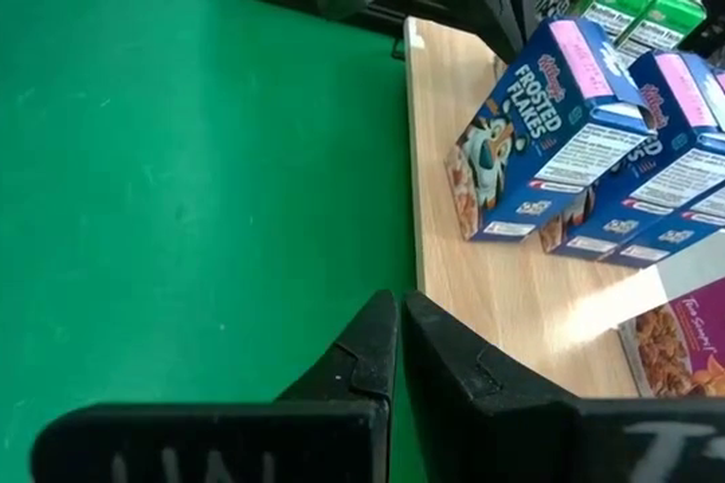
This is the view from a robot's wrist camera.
Q: Determine the length of the blue cereal box at (560, 121). Don't use digits.
A: twelve centimetres
Q: For this image, determine the depth of the blue cereal box at (560, 121). Don't use digits.
A: twenty-one centimetres
Q: What's the distance between the blue cereal box at (560, 121) and the pink carton at (709, 344)? Don't use digits.
A: fifteen centimetres
Q: What does the blue cereal box at (560, 121) measure across? Don't use digits.
A: eight centimetres
Q: i need the depth for the pink carton at (709, 344)
Don't use digits.
A: twenty-three centimetres
